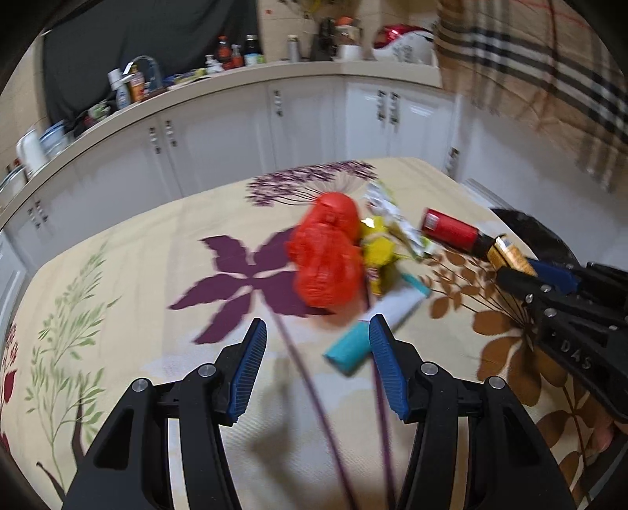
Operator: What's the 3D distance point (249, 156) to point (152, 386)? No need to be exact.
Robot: approximately 101 cm
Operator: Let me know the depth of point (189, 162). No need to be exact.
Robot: approximately 81 cm
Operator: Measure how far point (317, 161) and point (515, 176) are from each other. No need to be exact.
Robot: approximately 87 cm
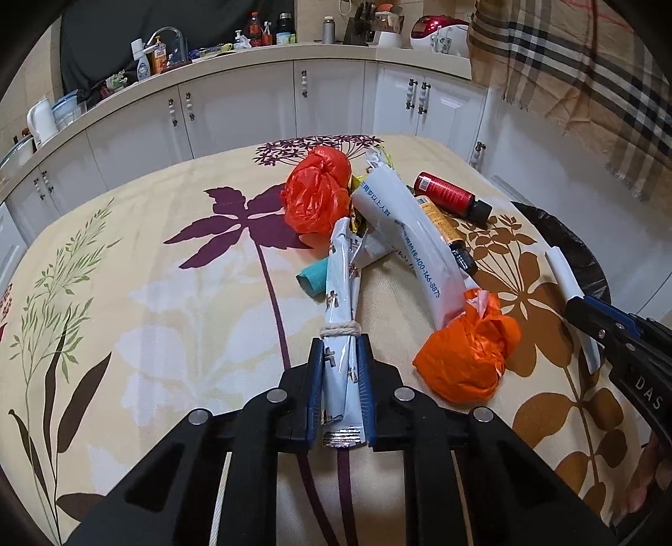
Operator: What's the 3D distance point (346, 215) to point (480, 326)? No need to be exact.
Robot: approximately 11 cm
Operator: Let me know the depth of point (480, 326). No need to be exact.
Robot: approximately 10 cm
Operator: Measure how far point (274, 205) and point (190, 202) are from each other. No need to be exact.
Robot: approximately 9 cm
